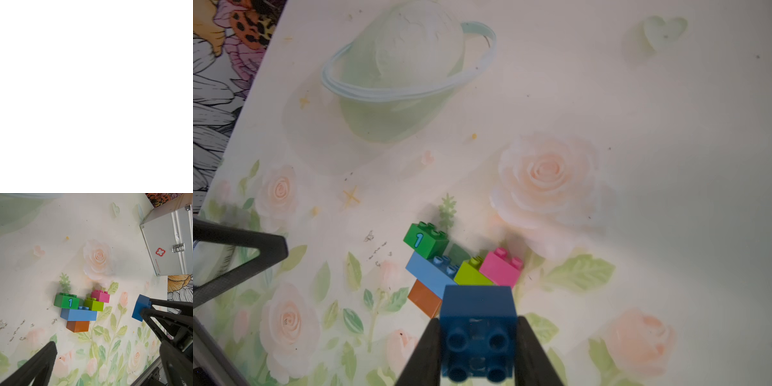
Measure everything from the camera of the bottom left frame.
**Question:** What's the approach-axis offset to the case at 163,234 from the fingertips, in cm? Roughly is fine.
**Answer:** 39 cm

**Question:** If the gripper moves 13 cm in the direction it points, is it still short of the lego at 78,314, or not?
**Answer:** no

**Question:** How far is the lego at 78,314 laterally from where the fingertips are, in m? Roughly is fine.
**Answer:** 0.06 m to the left

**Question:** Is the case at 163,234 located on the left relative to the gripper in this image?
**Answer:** no

